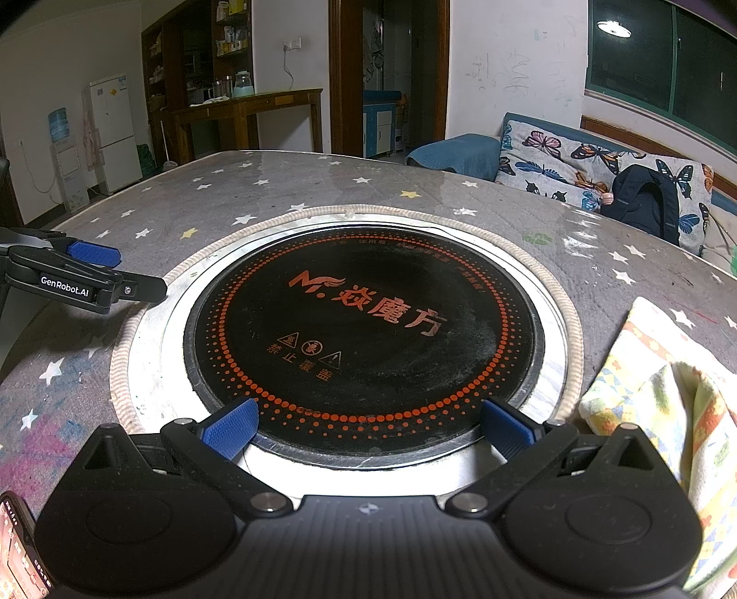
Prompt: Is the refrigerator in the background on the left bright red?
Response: No, the refrigerator in the background on the left is white.

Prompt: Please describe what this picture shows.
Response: The picture shows a round black surface with orange markings in the middle of a table, with gripper fingers bearing blue pads in the foreground, a patterned cloth on the right, and household furniture in the background.

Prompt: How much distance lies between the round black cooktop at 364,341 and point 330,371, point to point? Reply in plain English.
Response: Close to 27 millimetres.

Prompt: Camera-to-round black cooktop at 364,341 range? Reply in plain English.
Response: Its depth is about 185 millimetres.

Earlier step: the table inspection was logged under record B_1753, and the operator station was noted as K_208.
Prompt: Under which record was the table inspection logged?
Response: The table inspection was logged under record B_1753.

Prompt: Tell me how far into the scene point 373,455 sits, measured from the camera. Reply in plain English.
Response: Looks like 133 millimetres.

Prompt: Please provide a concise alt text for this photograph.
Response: A gripper's view of a round black cooktop set in a table with a star-patterned covering, inside a furnished room.

